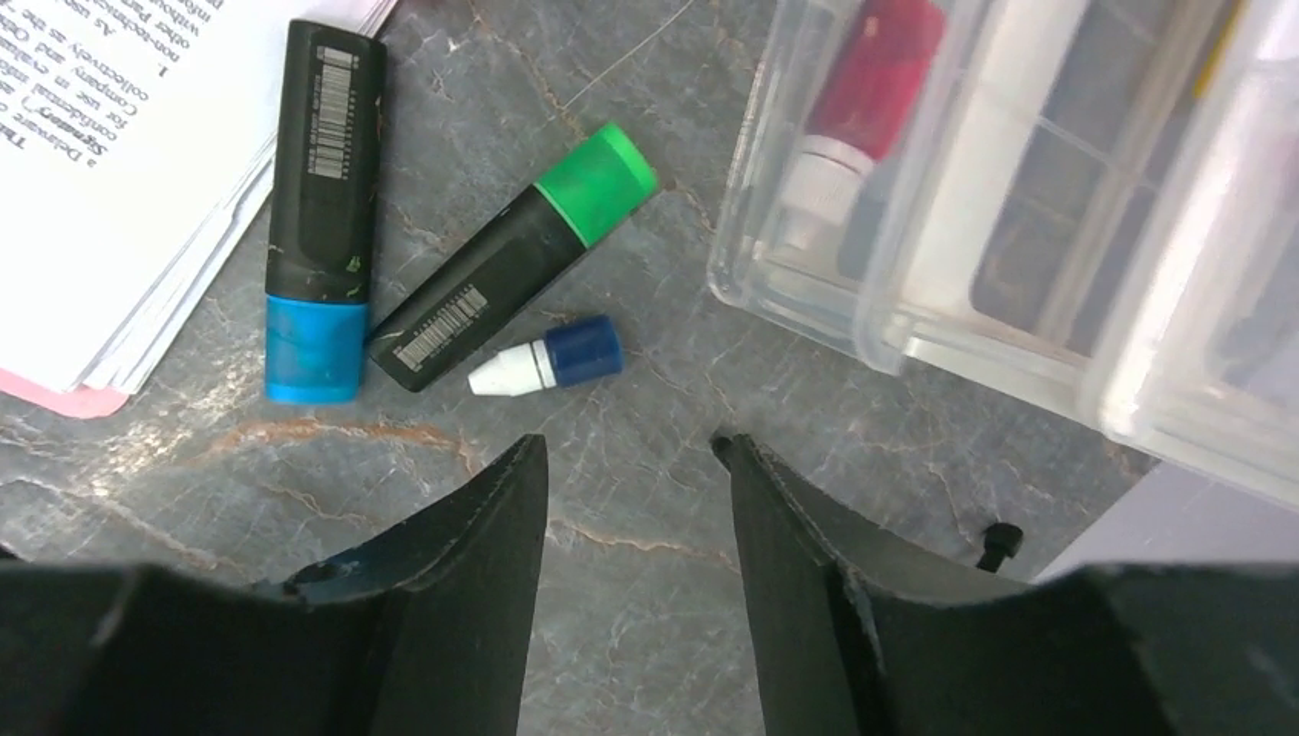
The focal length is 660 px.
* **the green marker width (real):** 2.6 centimeters.
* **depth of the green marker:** 20.9 centimeters.
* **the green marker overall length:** 10.5 centimeters.
